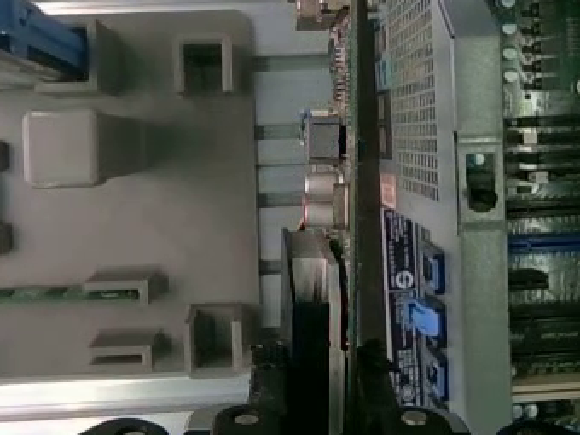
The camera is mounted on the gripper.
pixel column 307, row 84 distance to camera	39 centimeters
pixel column 476, row 289 distance to camera	23 centimeters
the gpu located at column 314, row 393 distance to camera	14 centimeters
pixel column 384, row 116 distance to camera	36 centimeters
pixel column 440, row 7 distance to camera	23 centimeters
pixel column 270, row 161 distance to camera	39 centimeters
direct distance the gpu located at column 314, row 393–pixel column 270, row 161	26 centimeters
